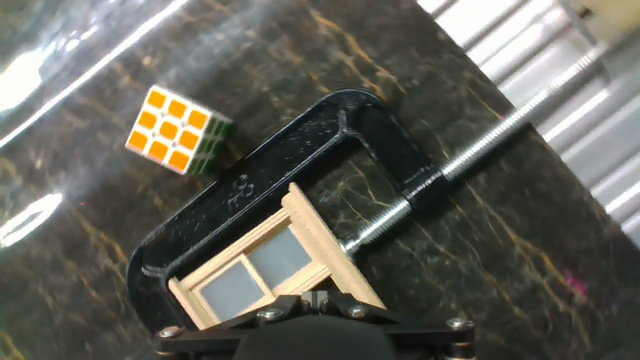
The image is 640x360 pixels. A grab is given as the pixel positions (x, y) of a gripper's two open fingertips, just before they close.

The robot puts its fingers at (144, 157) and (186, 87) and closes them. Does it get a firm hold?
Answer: Yes

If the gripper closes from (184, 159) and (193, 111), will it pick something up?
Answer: No

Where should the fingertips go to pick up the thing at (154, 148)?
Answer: [[156, 167], [209, 96]]

